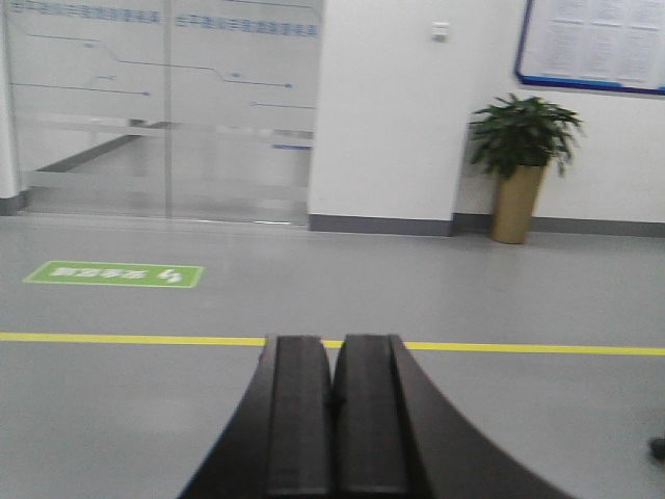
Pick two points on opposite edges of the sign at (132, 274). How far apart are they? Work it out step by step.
Physical size ≈ 76.2 cm
Edges: (33, 271), (201, 277)
Size in pixels = sqrt((201 - 33)^2 + (277 - 271)^2) = 168 px
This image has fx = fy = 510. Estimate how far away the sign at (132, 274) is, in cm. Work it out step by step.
Depth = focal length * physical size / size in pixels = 510 * 76.2 / 168 = 231.3 cm
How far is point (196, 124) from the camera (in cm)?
312.8
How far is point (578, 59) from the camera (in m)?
3.35
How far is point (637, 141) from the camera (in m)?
3.54
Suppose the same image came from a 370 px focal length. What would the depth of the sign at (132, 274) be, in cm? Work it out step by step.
Depth = focal length * physical size / size in pixels = 370 * 76.2 / 168 = 167.8 cm
